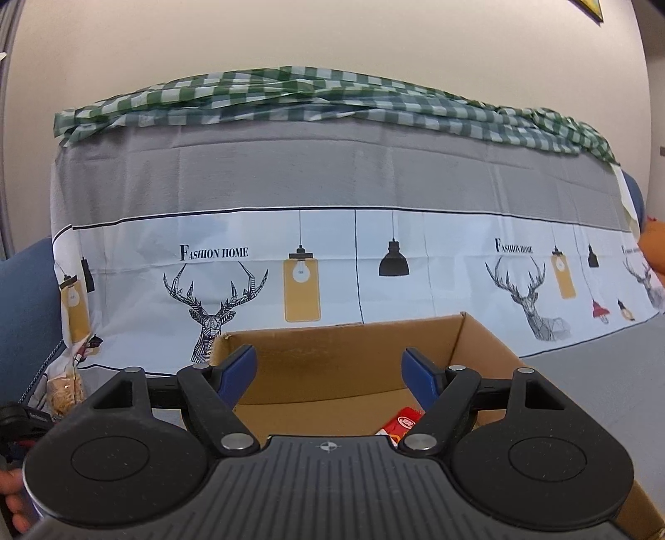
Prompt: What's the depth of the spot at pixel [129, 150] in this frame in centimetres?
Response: 45.0

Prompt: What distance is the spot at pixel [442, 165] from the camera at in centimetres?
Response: 56.2

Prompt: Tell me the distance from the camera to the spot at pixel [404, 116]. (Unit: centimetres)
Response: 52.8

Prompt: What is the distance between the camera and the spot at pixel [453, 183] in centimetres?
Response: 56.6

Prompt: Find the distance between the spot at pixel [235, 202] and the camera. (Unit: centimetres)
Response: 50.6

